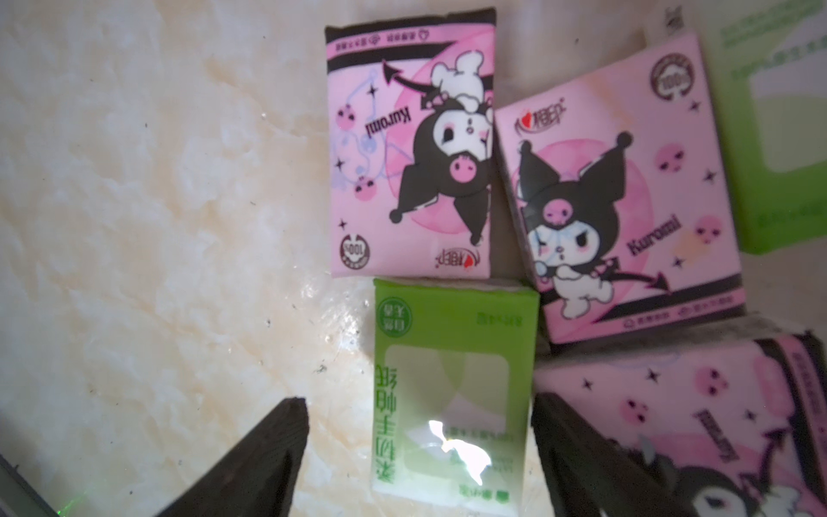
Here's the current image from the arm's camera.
[request] If some code reports x(the pink tissue pack at 616,182) > x(the green pack at 455,336) for this photo, which way across the image, right or left, does its x-axis run?
[reply] Right
[request] Would 'it's to the right of the green pack at 455,336' be a correct hint for locating the pink tissue pack at 616,182 in this photo?
[reply] Yes
[request] Cropping in from just one edge, from which edge, bottom or top, would the green pack at 455,336 survive longer than the pink tissue pack at 616,182?
[reply] Top
